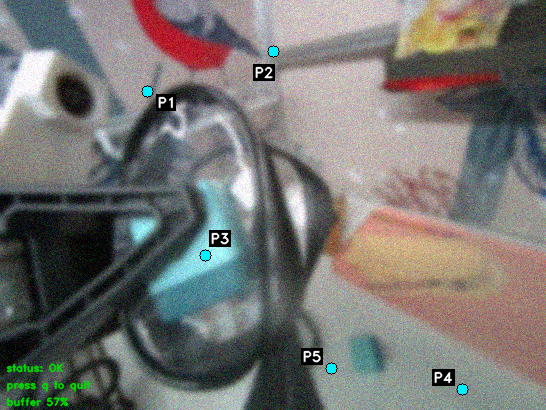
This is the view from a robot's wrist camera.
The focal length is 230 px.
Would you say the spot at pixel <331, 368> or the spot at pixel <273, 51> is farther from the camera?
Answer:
The farther one is the spot at pixel <273, 51>.
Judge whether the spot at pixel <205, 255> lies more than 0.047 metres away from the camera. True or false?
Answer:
true
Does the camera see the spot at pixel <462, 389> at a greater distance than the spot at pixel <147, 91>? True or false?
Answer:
false
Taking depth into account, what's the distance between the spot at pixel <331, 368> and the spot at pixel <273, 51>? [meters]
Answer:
Looks like 0.789 metres.
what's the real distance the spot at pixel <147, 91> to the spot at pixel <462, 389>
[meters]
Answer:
That's roughly 0.775 metres.
